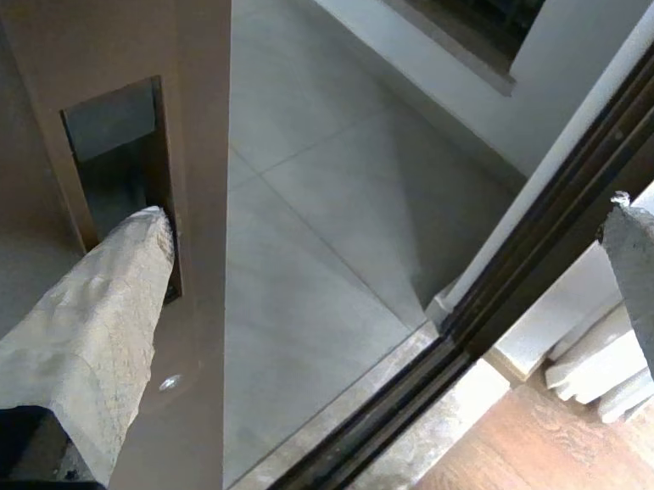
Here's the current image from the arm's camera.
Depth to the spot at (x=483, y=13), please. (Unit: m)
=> 1.52m
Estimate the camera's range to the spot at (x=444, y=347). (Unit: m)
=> 1.28m
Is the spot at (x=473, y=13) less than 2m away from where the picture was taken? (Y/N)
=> Y
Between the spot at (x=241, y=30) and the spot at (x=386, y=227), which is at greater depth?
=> the spot at (x=241, y=30)
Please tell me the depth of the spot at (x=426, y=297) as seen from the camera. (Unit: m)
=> 1.37m
